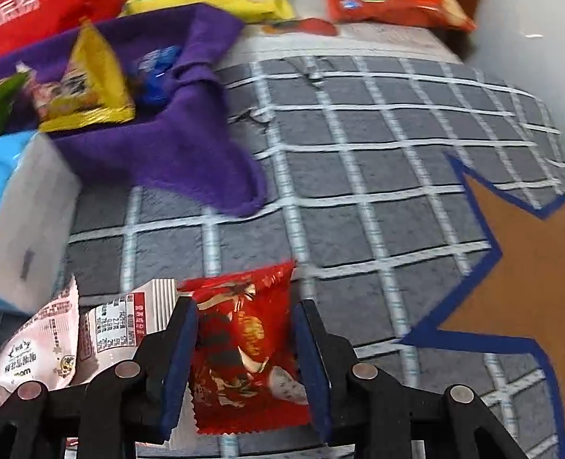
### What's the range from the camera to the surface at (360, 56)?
That's 24.5 cm.

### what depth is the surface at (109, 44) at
Approximately 26.6 cm.

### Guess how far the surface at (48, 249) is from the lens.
13.6 cm, roughly.

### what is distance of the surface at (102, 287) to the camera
It's about 14.1 cm away.

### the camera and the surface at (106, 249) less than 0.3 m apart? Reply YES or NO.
YES

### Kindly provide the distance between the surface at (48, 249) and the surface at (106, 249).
~3.2 cm

